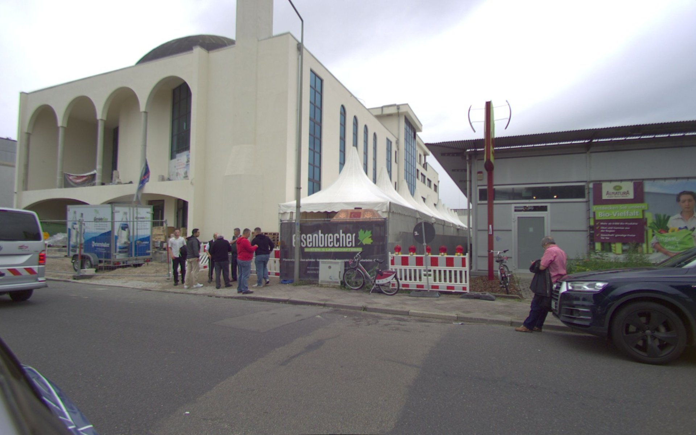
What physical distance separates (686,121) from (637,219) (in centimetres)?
322

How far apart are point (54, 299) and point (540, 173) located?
1524 cm

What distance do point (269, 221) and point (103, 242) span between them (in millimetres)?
7267

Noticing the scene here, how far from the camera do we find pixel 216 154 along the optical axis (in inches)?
802

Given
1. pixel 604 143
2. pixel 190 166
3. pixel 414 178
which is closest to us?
pixel 604 143

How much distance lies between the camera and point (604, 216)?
12.4 metres

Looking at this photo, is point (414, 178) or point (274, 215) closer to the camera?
point (274, 215)

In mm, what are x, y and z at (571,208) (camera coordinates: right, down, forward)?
(8154, -261, 12907)

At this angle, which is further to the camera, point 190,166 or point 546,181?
point 190,166

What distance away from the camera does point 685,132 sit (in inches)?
452

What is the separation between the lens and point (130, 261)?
47.1 feet

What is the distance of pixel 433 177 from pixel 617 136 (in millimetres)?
49252

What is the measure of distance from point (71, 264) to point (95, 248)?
164 cm

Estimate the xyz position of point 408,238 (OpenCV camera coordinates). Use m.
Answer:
(2.81, 0.93, 15.44)

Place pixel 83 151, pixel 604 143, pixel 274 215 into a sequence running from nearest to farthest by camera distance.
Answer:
pixel 604 143
pixel 274 215
pixel 83 151

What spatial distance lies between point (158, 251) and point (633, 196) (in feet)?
68.9

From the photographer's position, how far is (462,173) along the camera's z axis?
18.3 m

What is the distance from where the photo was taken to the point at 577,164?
12.9 m

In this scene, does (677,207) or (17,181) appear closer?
(677,207)

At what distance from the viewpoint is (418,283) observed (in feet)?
40.1

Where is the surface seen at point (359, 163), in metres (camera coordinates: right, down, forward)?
(0.82, -2.45, 17.31)

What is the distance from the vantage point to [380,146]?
3357 centimetres

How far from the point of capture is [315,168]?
21635 mm
